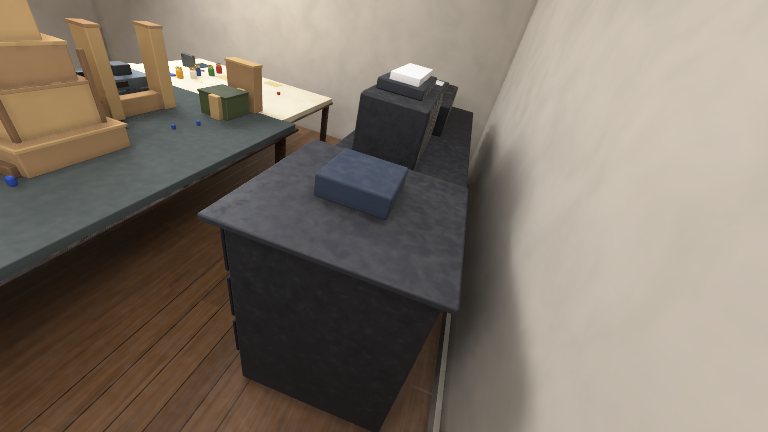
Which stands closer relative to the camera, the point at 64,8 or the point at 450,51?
the point at 450,51

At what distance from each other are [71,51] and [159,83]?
395.9 cm

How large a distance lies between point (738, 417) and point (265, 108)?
304.4 centimetres

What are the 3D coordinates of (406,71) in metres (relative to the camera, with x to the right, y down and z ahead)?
(0.123, -0.791, 1.606)

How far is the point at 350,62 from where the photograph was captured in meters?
3.827

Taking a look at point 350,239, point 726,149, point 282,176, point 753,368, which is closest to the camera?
point 753,368

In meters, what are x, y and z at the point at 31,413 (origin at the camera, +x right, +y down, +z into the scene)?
(-1.517, 0.850, 1.262)

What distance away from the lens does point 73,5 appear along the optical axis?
4.158m

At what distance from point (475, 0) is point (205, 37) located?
12.083 ft

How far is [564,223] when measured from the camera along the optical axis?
3.068 ft

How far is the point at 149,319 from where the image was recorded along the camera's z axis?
168.6cm

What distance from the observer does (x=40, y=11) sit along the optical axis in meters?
3.870

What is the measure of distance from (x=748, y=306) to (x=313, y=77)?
14.576 ft

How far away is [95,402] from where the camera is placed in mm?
1337

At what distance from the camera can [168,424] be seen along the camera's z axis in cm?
132.9

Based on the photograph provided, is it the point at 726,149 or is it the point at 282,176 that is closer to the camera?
the point at 726,149

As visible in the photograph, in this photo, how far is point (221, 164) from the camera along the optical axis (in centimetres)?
182.6

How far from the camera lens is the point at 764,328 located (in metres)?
0.362

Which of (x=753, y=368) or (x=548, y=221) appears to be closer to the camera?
(x=753, y=368)

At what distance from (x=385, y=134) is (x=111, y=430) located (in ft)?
5.993

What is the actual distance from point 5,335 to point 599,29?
3100 mm

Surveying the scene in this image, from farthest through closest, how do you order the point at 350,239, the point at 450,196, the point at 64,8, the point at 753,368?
the point at 64,8 > the point at 450,196 > the point at 350,239 > the point at 753,368

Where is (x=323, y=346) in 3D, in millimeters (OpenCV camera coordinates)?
(-243, 524, 1177)
